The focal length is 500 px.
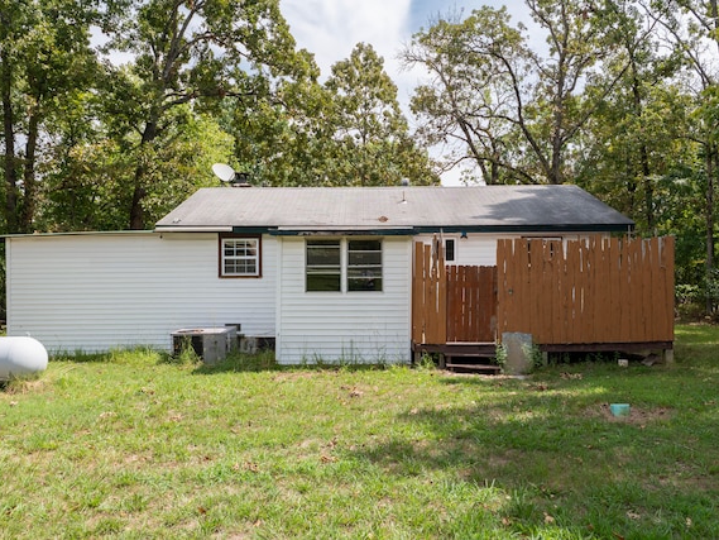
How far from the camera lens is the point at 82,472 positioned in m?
4.17

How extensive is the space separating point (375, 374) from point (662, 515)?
5278mm

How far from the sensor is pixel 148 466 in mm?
4326

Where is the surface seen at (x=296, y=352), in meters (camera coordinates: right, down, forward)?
(-1.20, 1.56, 9.50)

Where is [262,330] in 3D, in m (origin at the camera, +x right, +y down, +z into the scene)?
(-2.20, 1.37, 11.30)

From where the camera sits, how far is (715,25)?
55.3ft

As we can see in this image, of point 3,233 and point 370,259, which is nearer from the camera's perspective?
point 370,259

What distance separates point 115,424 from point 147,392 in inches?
59.8

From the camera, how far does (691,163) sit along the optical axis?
61.3 ft

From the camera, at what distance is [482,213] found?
1232 cm

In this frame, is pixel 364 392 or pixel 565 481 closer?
pixel 565 481

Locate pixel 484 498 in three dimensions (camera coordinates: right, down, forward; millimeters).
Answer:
(908, 1659, 3629)

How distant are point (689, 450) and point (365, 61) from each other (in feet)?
85.2

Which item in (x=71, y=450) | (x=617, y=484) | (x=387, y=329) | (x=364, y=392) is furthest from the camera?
(x=387, y=329)

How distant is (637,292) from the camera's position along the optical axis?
8.88 metres

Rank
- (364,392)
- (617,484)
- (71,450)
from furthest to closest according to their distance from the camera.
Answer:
(364,392)
(71,450)
(617,484)

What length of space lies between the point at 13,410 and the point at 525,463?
590 cm

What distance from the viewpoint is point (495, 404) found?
6300mm

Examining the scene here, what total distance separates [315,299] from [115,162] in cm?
1125

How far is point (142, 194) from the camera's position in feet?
59.7

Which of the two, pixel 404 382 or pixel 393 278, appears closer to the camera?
pixel 404 382

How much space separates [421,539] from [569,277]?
682cm

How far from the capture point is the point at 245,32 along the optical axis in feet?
60.2
